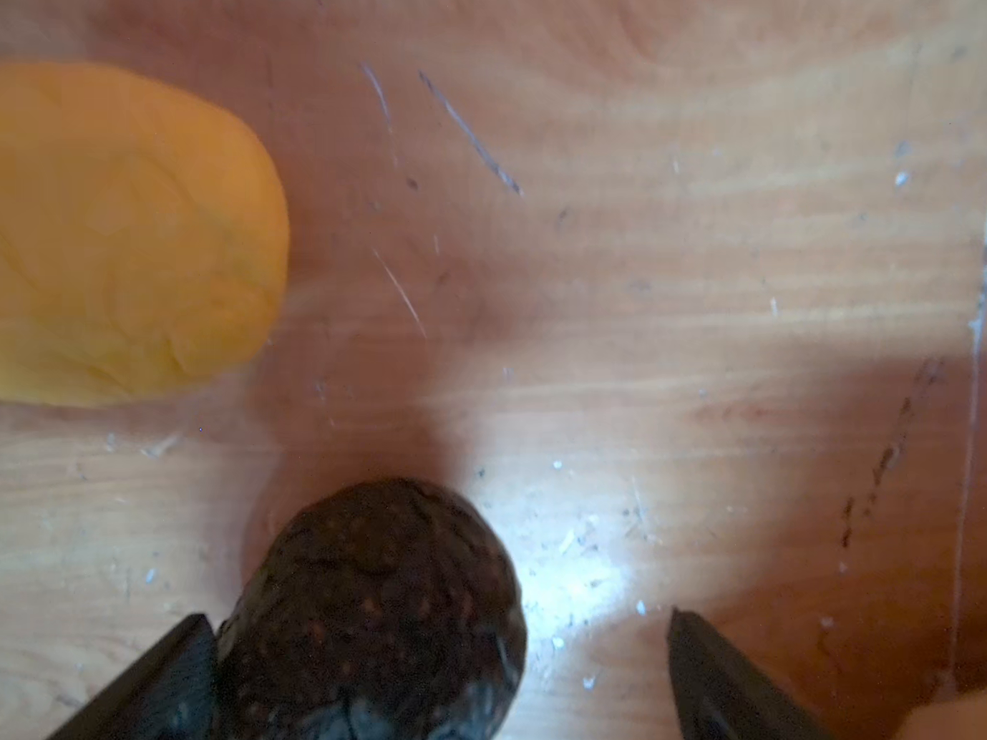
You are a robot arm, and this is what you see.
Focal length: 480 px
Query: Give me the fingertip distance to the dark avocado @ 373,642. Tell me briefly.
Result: Estimated at 13 millimeters.
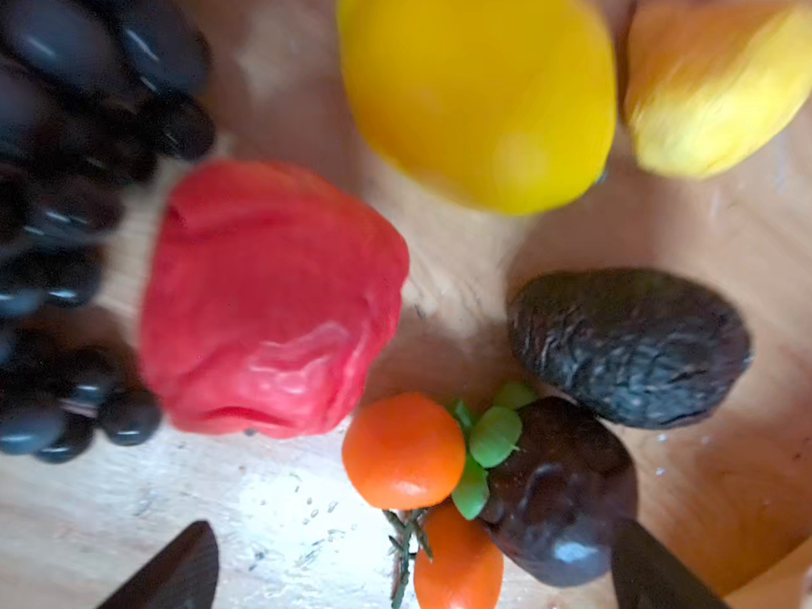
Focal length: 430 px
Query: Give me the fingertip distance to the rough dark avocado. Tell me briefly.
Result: Estimated at 89 millimeters.
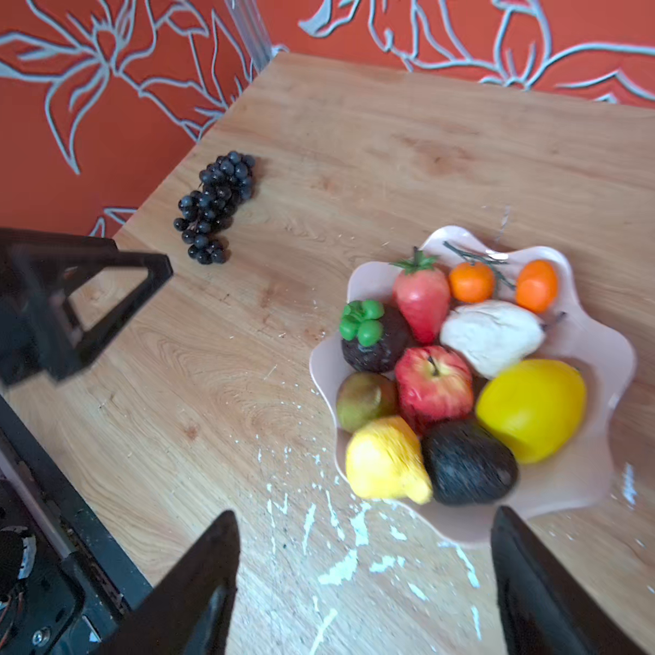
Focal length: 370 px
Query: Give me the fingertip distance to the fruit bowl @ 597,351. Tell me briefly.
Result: Estimated at 273 millimeters.
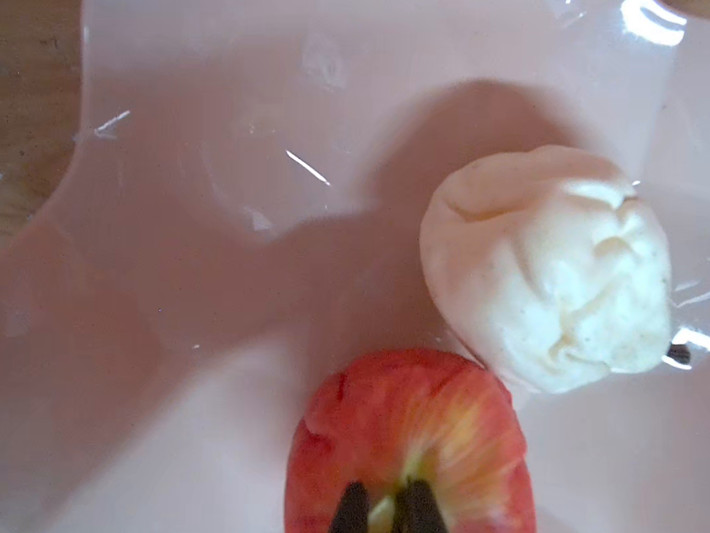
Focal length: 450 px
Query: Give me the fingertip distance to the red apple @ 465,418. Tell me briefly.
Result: Estimated at 26 millimeters.
